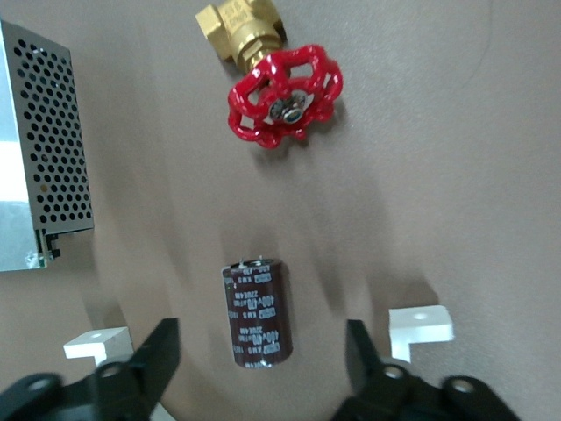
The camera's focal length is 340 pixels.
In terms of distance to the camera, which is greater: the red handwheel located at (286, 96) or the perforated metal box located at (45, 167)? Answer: The perforated metal box
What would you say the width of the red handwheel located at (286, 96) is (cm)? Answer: Approximately 4.8cm
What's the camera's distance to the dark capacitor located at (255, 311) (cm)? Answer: Approximately 15.4cm
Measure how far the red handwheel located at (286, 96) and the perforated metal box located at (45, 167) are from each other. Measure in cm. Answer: Approximately 13.7cm
